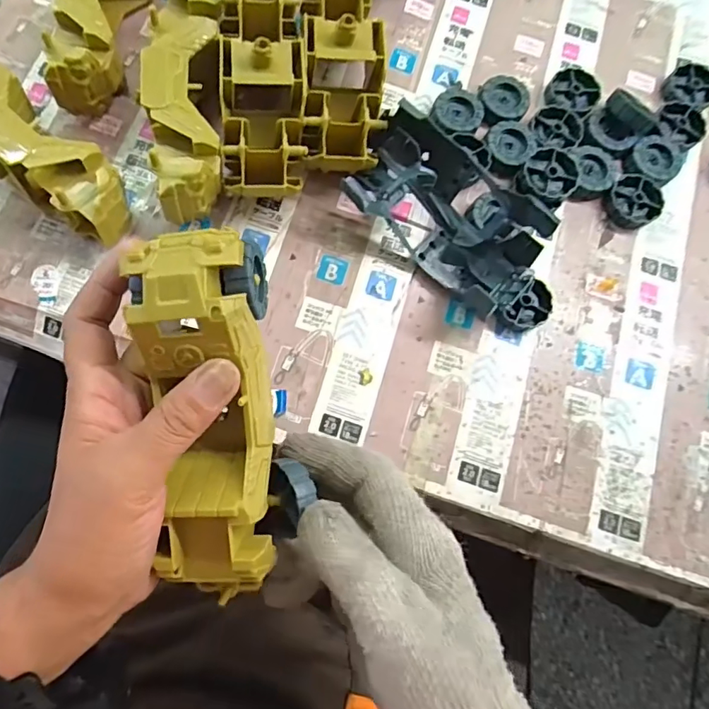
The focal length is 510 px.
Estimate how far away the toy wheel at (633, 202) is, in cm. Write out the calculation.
Endpoints: (601, 202), (664, 202)
Actual size ≈ 4.7 cm
Apparent size = 664 − 601 = 63 px
Distance from the camera = focal length × actual size ÷ apparent size = 510 × 4.7 ÷ 63 = 38.0 cm
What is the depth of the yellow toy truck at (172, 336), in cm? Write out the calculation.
Endpoints: (200, 229), (222, 602)
Actual size ≈ 17.4 cm
Apparent size = √((222 − 200)² + (602 − 229)²) = 374 px
Distance from the camera = focal length × actual size ÷ apparent size = 510 × 17.4 ÷ 374 = 23.7 cm
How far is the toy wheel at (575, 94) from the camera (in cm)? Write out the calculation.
Endpoints: (543, 92), (601, 92)
Actual size ≈ 4.5 cm
Apparent size = 601 − 543 = 58 px
Distance from the camera = focal length × actual size ÷ apparent size = 510 × 4.5 ÷ 58 = 39.6 cm
